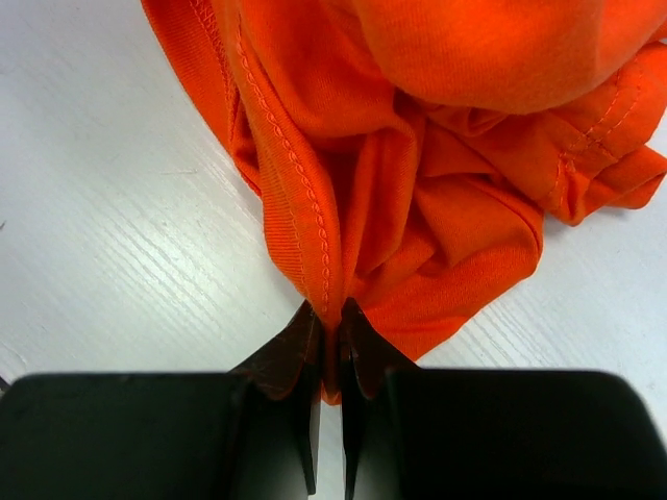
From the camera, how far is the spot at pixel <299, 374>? 3.1 inches.
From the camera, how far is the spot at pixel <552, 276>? 6.1 inches.
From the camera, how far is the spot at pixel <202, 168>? 5.9 inches.
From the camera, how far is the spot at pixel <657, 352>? 6.3 inches.
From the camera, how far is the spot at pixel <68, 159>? 5.8 inches.
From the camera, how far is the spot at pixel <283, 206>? 5.2 inches.
